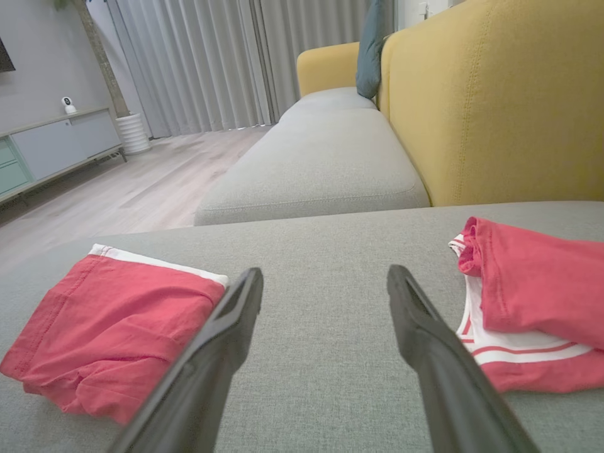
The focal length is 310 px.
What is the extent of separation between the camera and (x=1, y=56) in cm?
231.7

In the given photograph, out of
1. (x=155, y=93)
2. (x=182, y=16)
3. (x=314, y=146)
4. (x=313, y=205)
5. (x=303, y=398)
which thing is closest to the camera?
(x=303, y=398)

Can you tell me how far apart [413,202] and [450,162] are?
0.374ft

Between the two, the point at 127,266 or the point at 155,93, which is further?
the point at 155,93

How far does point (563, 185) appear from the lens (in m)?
0.536

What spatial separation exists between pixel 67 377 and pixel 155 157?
125.74 inches

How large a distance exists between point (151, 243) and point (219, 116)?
3.725 meters

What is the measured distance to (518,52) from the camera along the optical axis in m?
0.465

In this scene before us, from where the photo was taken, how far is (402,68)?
1.081 meters

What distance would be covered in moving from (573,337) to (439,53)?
606mm

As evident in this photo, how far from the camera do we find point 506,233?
0.304 metres

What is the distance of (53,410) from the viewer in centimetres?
26.1

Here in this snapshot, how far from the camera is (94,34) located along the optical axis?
3.085 meters

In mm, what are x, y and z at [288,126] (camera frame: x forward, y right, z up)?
(1366, -56, 423)

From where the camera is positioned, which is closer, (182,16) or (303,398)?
(303,398)

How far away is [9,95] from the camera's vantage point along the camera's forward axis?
242.4 cm

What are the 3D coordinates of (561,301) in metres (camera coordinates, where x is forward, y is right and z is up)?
(0.224, 0.204, -0.058)

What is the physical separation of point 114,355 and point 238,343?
0.739ft

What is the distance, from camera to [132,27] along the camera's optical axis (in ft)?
11.827

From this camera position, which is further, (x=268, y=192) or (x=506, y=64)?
(x=268, y=192)

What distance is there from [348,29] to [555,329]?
379.0 cm

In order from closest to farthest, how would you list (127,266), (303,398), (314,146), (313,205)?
(303,398), (127,266), (313,205), (314,146)

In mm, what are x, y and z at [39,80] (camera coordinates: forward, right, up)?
(2676, -2160, 1198)
